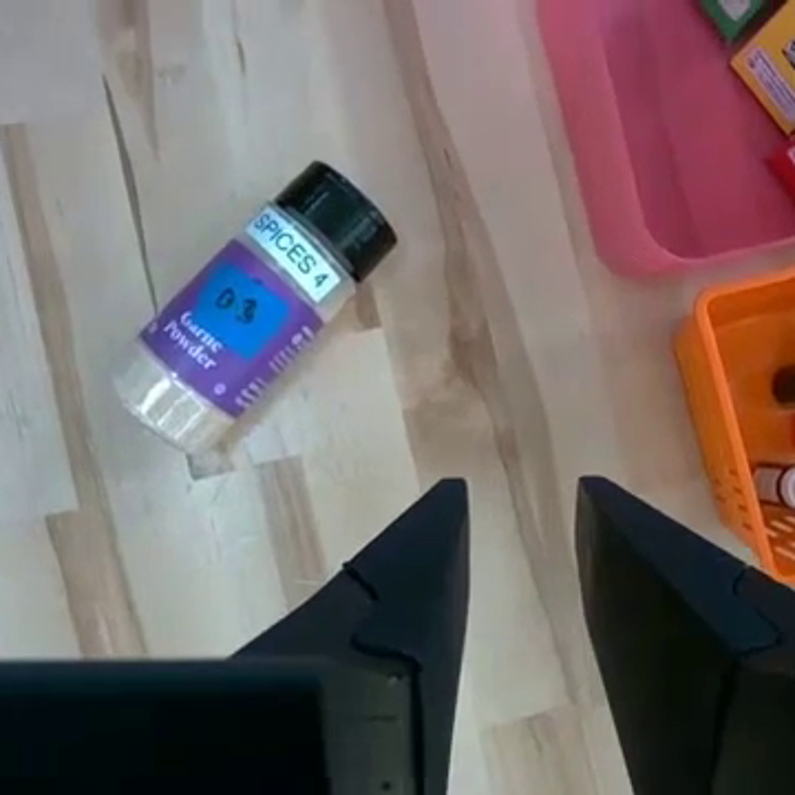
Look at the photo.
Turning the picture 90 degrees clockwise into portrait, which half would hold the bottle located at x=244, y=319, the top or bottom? top
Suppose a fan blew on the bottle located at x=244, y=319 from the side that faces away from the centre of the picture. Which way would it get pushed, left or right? right
